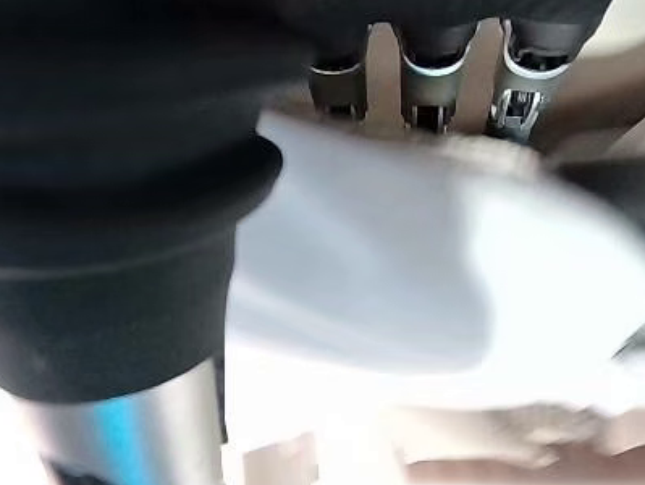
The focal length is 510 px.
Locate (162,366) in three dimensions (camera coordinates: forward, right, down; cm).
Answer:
(7.0, -2.2, 1.7)

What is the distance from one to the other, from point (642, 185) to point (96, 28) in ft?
0.45

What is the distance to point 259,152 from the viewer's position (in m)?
0.07

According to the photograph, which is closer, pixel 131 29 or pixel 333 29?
pixel 131 29

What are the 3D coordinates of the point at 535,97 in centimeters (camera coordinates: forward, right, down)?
(12.1, 4.9, -3.3)

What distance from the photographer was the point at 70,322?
0.06 meters

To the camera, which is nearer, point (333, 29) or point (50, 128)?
point (50, 128)

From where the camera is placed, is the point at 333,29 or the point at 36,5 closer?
the point at 36,5

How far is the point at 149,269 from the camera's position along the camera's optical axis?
0.06 m

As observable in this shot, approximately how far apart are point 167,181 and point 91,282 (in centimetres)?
1.5

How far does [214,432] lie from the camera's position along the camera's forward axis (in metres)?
0.08

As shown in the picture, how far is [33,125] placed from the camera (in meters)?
0.05

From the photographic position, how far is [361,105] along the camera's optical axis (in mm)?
130

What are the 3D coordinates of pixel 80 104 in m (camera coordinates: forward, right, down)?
(0.050, -0.022, -0.012)

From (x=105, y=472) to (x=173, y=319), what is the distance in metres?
0.03

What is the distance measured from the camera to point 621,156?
0.469ft

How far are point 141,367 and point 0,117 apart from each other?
34 mm

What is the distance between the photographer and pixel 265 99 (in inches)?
2.52

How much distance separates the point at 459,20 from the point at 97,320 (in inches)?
2.53

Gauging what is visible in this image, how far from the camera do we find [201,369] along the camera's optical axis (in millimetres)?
75
